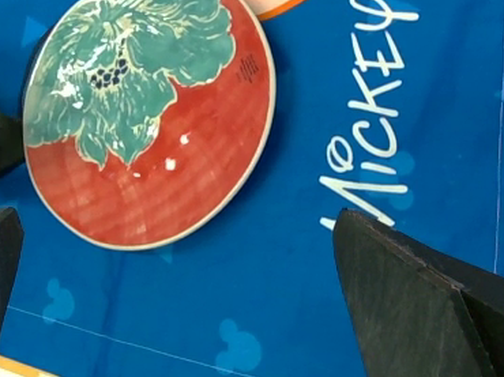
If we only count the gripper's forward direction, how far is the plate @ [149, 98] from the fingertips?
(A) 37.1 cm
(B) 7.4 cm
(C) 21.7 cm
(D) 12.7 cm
C
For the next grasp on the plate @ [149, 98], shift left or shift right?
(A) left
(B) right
A
